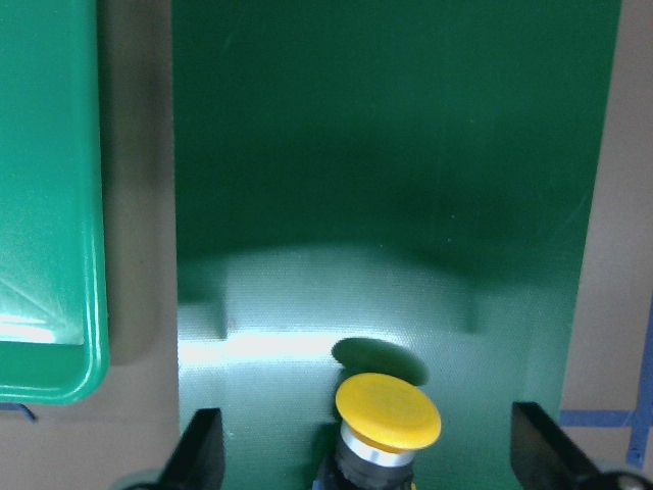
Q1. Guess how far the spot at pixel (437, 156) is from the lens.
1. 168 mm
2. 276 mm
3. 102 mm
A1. 1. 168 mm

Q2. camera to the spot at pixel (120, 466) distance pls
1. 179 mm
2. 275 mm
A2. 2. 275 mm

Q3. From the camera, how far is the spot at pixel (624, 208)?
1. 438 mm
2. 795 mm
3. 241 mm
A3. 3. 241 mm

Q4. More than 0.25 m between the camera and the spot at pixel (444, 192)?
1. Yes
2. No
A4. 2. No

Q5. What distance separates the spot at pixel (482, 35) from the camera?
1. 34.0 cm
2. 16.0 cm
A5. 2. 16.0 cm

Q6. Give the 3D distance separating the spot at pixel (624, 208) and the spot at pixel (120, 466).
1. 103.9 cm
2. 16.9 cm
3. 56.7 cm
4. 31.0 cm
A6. 4. 31.0 cm

